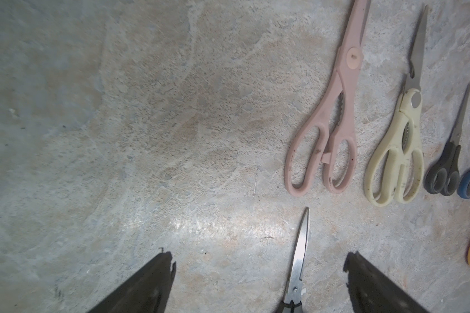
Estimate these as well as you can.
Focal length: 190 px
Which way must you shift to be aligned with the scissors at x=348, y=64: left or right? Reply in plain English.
To grasp the scissors at x=348, y=64, the jaws have to slide right.
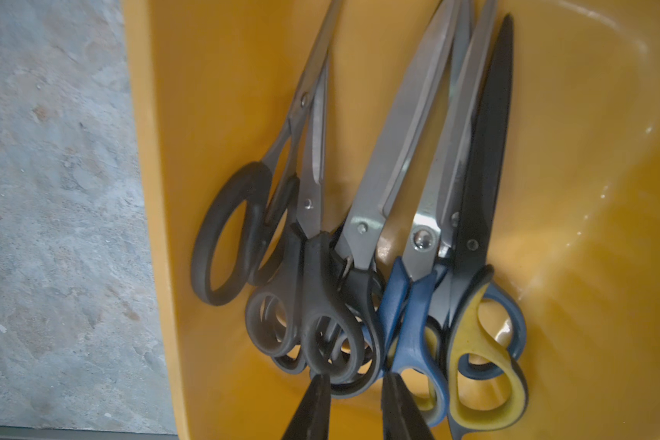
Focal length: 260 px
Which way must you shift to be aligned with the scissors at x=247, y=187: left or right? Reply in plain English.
To grasp the scissors at x=247, y=187, the jaws have to slide left.
